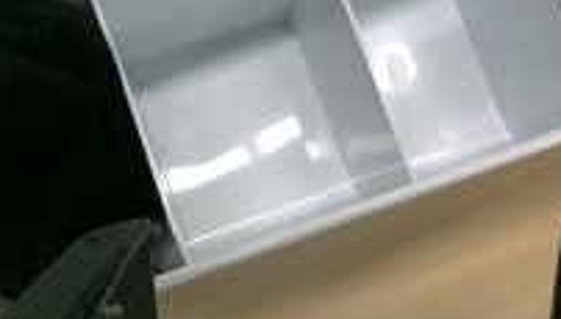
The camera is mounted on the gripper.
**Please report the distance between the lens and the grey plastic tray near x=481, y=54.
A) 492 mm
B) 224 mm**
B)

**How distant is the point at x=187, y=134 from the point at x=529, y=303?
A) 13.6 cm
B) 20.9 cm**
A)

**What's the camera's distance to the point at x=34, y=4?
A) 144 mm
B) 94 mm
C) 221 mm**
A)

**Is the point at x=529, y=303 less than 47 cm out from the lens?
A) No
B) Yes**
B)

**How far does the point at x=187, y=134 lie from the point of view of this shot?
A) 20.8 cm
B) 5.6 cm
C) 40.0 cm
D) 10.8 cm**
A)

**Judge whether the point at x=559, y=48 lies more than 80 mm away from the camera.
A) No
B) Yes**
B)

